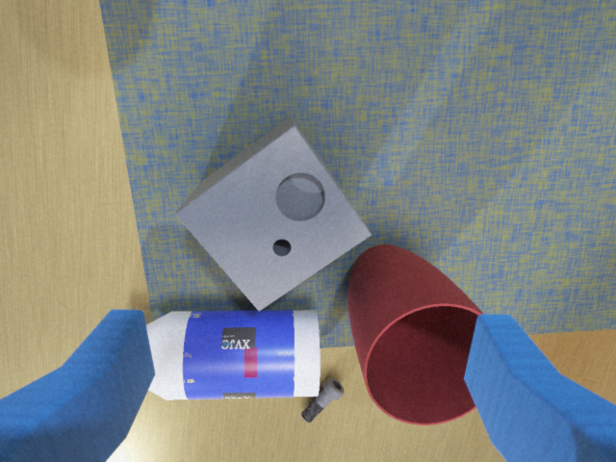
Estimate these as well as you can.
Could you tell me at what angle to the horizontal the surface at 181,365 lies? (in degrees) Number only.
21
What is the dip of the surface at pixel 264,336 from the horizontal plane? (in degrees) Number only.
55
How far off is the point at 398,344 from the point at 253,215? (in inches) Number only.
5
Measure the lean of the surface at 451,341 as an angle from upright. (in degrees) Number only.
4
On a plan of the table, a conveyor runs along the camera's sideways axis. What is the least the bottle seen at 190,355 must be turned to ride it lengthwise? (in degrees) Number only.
1
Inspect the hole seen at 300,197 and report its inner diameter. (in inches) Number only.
1
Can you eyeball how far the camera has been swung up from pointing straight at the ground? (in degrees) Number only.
19
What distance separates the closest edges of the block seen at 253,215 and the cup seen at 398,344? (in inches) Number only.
1
